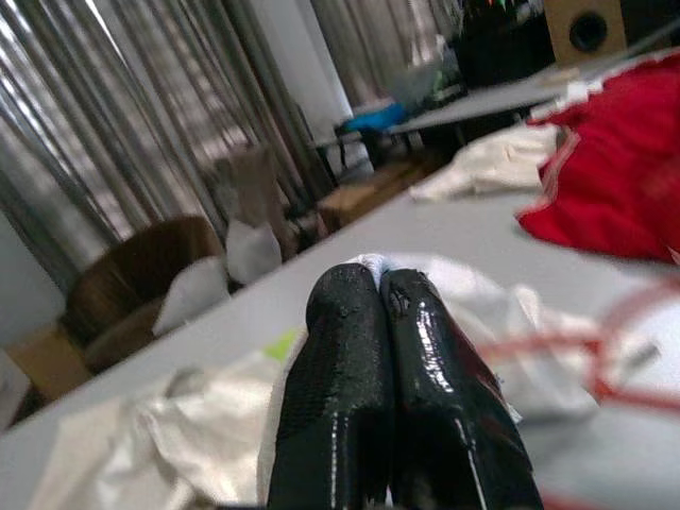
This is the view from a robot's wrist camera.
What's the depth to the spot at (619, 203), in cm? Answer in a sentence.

Looking through the camera, the spot at (619, 203) is about 44.4 cm away.

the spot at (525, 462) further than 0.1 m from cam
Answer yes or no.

No

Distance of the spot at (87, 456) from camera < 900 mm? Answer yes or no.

Yes

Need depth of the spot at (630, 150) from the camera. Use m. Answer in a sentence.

From the lens, the spot at (630, 150) is about 0.480 m away.

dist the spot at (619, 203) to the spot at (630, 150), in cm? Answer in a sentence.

The segment joining the spot at (619, 203) and the spot at (630, 150) has a length of 8.1 cm.

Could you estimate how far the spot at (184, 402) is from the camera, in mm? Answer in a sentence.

The spot at (184, 402) lies at roughly 349 mm from the camera.

